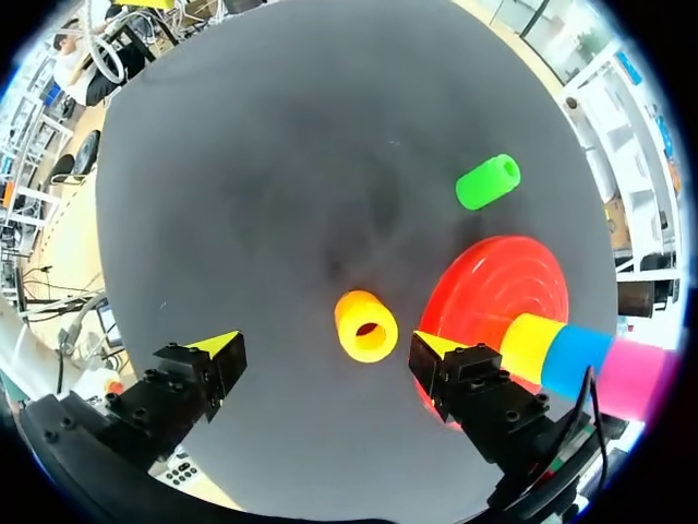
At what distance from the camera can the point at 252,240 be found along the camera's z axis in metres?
0.155

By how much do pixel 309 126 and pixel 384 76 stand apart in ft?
0.308

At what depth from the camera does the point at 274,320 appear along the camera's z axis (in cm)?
15.1

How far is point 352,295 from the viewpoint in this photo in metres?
0.143

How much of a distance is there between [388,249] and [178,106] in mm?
260

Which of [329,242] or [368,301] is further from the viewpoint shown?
[329,242]

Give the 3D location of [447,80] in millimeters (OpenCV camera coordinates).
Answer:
(116, -181, 166)

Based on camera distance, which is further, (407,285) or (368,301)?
(407,285)

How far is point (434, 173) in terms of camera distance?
0.158 meters

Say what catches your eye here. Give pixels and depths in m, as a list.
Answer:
- orange cylinder [364, 325]: 0.104 m

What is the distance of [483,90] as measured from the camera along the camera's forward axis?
0.544ft

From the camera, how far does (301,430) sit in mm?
143

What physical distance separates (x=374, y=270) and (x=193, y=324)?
14.4 centimetres

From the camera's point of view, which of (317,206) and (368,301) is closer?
(368,301)

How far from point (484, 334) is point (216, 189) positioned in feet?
0.731

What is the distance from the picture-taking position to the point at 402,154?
0.159m

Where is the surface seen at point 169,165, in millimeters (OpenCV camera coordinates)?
(-153, -83, 161)

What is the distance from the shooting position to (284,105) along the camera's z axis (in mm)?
164
